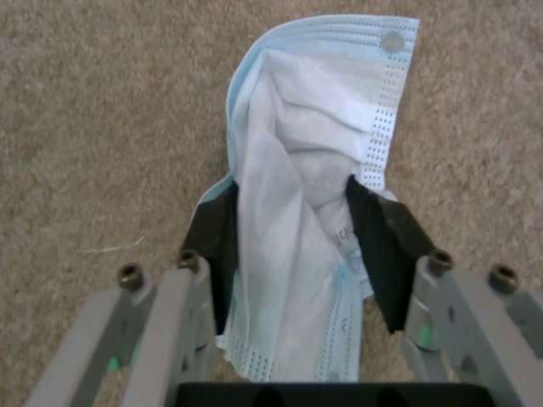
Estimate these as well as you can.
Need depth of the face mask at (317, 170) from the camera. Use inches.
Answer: 5.1 in
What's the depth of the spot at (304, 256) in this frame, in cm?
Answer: 11.9 cm
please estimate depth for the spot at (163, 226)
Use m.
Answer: 0.131 m
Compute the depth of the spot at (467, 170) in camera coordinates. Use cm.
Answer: 13.0 cm
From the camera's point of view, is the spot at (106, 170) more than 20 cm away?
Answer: no
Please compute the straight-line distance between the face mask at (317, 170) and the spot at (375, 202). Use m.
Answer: 0.032 m
